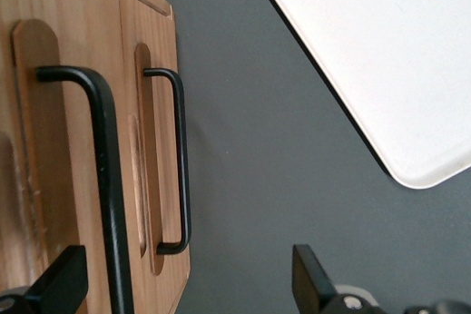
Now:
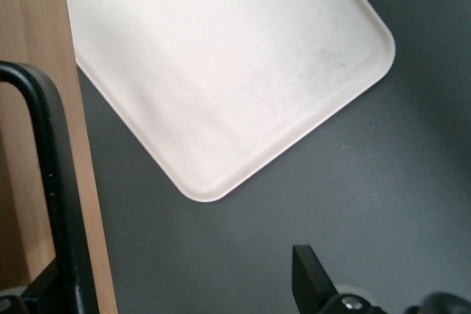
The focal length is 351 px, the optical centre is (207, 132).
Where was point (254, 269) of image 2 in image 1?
[450, 259]
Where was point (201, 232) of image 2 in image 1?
[400, 218]
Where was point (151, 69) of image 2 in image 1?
[375, 56]
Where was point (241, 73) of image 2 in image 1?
[470, 66]
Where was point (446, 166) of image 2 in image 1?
out of view
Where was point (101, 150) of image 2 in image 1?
[311, 131]
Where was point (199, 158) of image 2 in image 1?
[411, 146]
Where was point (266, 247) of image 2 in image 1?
[467, 238]
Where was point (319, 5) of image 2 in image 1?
out of view
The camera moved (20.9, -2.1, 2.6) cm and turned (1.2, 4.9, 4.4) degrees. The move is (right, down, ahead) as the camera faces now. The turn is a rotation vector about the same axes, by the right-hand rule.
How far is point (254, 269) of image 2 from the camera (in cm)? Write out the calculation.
Match in image 1: (450, 259)
Lens distortion: small
Without the rotation = (450, 259) rotated by (-1.2, -4.9, -4.4) degrees = (418, 243)
Disparity in x = 418 - 254 = 164 px
Pixels from centre = 418 - 207 = 211 px
Depth = (focal length * move right - pixels from centre * move ahead) / disparity = (351 * 20.9 - 211 * 2.6) / 164 = (7335.9 - 548.6) / 164 = 6787.3 / 164 = 41.4 cm
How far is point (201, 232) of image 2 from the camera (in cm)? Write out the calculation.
Match in image 1: (400, 218)
Lens distortion: small
Without the rotation = (400, 218) rotated by (-1.2, -4.9, -4.4) degrees = (369, 209)
Disparity in x = 369 - 201 = 168 px
Pixels from centre = 369 - 207 = 162 px
Depth = (focal length * move right - pixels from centre * move ahead) / disparity = (351 * 20.9 - 162 * 2.6) / 168 = (7335.9 - 421.2) / 168 = 6914.7 / 168 = 41.2 cm
